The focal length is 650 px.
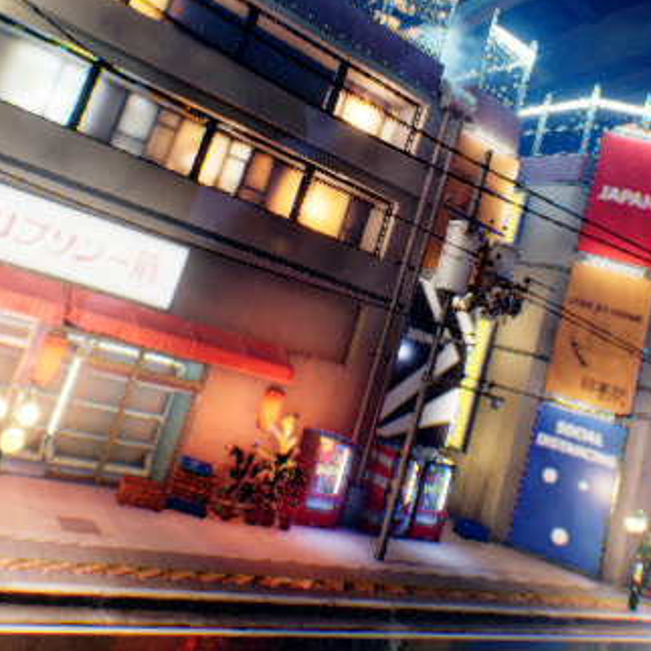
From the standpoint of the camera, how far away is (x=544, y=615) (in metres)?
15.7

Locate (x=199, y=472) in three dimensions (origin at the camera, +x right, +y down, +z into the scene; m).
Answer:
(-2.64, 2.93, 14.66)

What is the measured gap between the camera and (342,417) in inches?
695

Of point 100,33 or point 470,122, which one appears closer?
point 100,33

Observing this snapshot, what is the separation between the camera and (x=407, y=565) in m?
16.0

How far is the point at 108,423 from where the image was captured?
53.8ft

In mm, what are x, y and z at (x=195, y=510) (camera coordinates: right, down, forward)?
(-2719, 3725, 14810)

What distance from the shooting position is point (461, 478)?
2259 cm

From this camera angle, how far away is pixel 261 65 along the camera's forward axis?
15.9 metres

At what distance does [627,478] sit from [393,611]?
1075 cm

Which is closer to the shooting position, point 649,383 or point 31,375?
point 31,375

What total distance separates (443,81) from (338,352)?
8349mm

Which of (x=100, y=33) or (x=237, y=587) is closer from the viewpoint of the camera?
(x=237, y=587)

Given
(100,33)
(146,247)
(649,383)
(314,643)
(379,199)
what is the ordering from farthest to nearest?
(649,383) > (379,199) > (146,247) > (100,33) > (314,643)

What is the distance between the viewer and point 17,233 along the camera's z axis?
1305 cm

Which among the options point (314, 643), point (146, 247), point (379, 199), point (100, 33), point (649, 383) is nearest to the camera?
point (314, 643)

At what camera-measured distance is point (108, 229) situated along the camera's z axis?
1394 centimetres

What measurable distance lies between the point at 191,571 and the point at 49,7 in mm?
10900

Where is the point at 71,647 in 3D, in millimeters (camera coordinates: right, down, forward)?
(-3119, 3855, 9090)

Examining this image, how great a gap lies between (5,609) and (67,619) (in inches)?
31.4

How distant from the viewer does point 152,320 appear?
46.4ft

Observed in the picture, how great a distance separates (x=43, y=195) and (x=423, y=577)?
1156 cm

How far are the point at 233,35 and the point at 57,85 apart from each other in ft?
14.6
